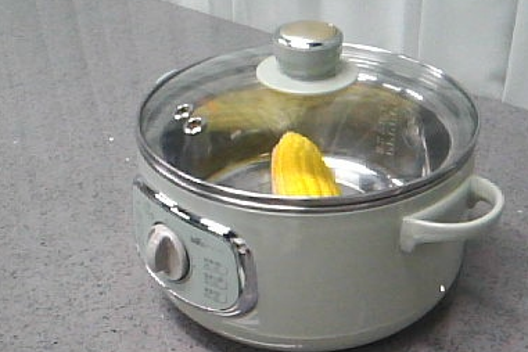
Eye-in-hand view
- Tell me the distance from the viewpoint to the corn near (300, 173). [cm]
= 50.4
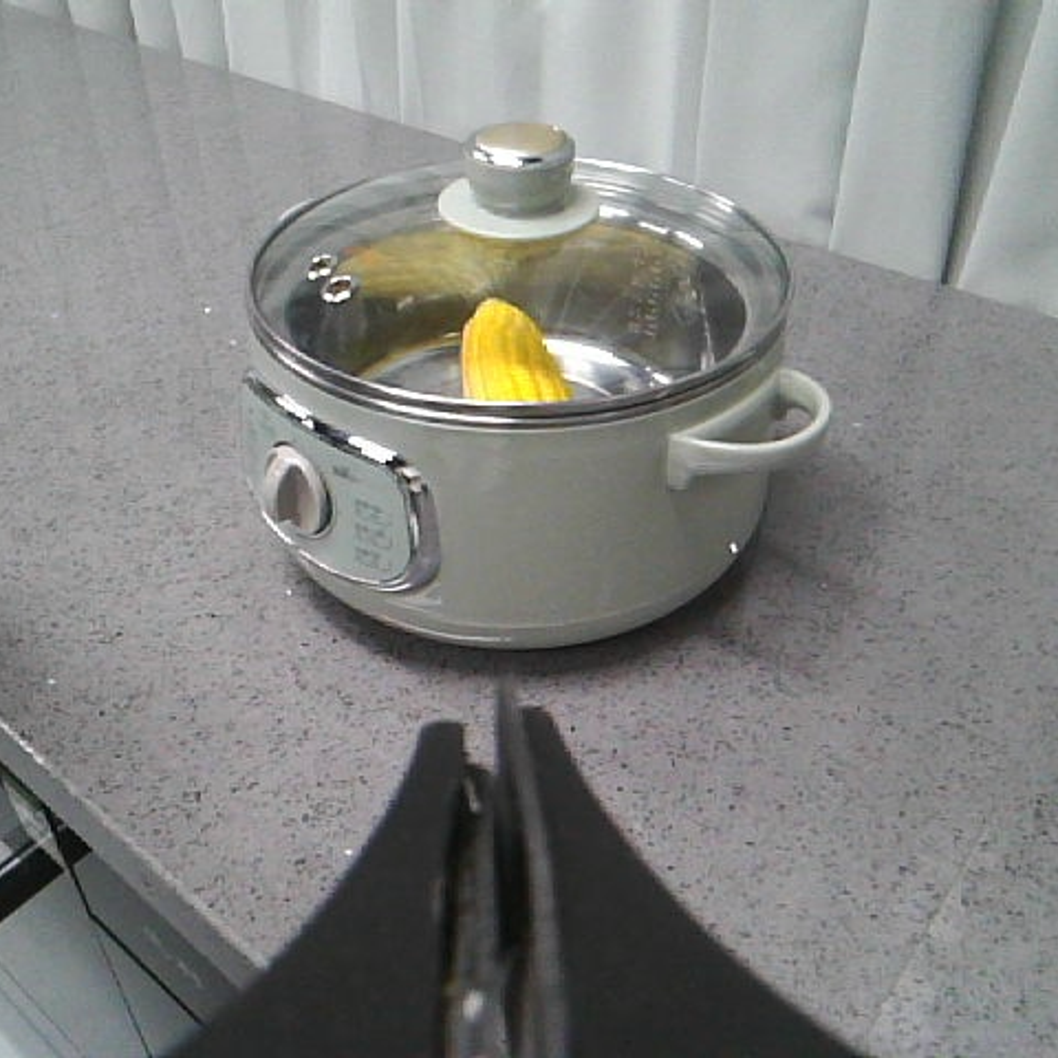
- Tell me the distance from the viewpoint to the pot near (483, 523). [cm]
= 41.5
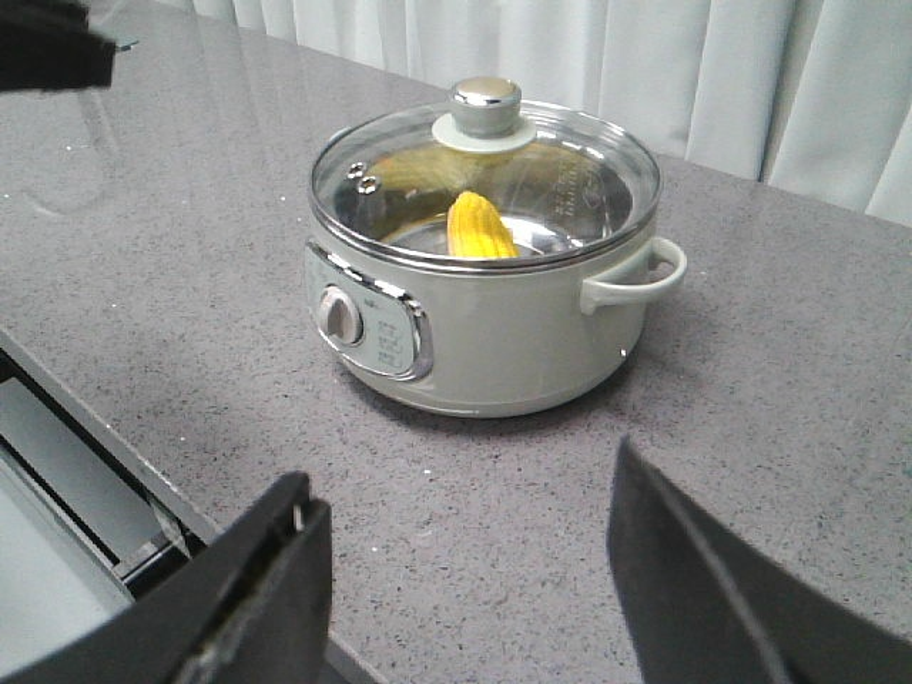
- Tell me the distance from the viewpoint to the corn near (476, 231). [cm]
= 50.7
